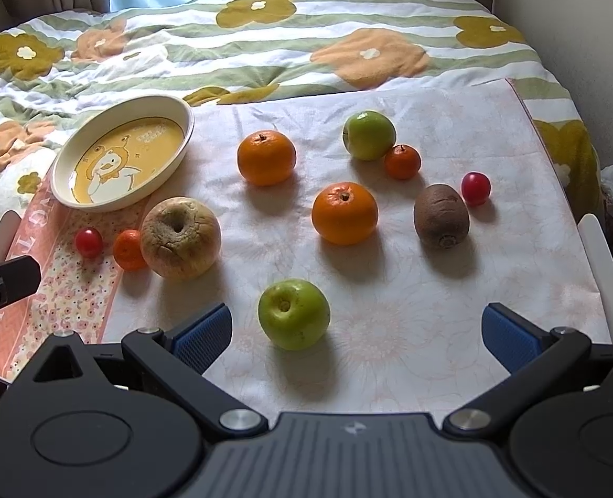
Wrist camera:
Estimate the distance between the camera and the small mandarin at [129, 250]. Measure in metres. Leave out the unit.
0.339
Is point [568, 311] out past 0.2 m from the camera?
Yep
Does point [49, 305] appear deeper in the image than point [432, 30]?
Nope
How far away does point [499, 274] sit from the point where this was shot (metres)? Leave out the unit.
0.314
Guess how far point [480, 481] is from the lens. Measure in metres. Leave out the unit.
0.043
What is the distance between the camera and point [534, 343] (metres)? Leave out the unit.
0.090
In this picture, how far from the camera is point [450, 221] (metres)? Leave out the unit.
0.314
